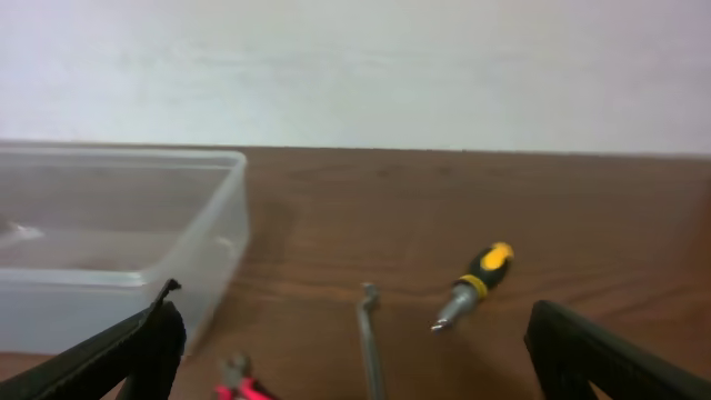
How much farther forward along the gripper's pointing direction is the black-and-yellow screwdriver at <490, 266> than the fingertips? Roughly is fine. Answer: 20 centimeters.
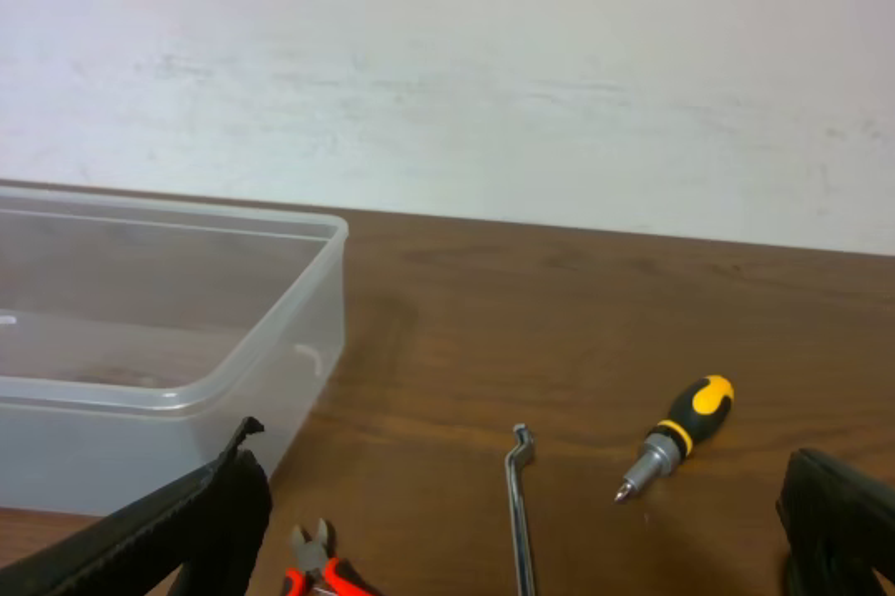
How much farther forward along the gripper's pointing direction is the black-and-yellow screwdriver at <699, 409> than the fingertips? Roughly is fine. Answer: 20 centimeters.
